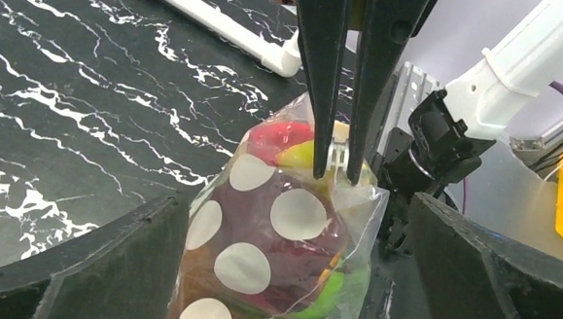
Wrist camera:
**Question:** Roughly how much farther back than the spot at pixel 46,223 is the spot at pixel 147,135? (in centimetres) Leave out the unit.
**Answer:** 8.9

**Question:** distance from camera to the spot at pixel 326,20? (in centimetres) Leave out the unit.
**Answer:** 15.2

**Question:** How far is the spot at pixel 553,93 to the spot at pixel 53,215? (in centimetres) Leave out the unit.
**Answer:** 75.6

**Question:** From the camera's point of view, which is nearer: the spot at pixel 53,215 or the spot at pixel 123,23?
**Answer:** spot at pixel 53,215

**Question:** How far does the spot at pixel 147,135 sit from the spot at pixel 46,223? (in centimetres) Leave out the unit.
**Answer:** 13.0

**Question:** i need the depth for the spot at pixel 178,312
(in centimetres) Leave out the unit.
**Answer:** 22.7

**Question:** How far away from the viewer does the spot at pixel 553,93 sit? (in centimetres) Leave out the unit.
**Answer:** 69.3

